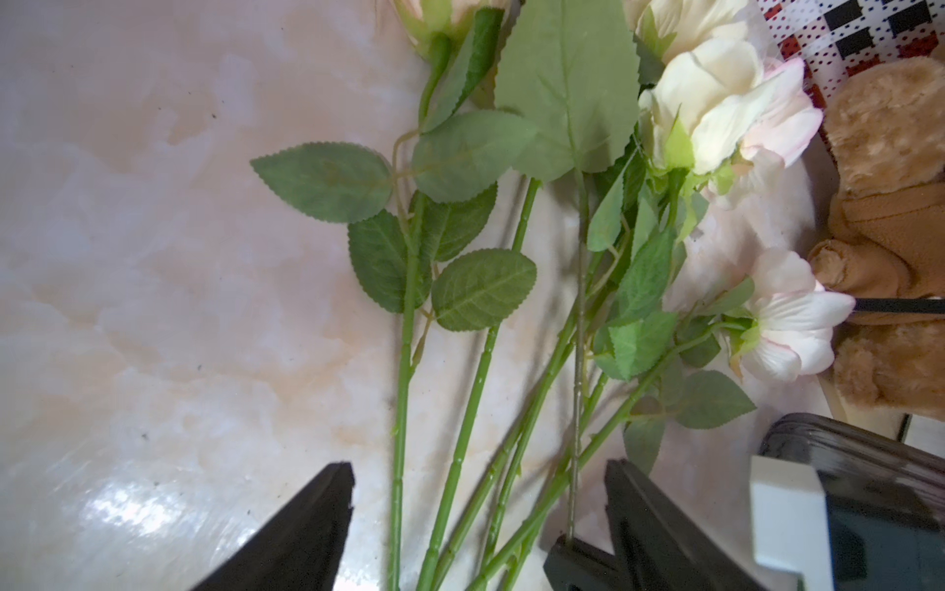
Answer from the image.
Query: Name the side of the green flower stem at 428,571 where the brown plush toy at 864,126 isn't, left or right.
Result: Left
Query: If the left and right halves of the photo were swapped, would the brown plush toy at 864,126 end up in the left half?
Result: Yes
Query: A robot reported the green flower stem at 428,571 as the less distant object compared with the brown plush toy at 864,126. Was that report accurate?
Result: Yes
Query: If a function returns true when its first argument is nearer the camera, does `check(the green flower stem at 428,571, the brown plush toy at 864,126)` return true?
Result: Yes
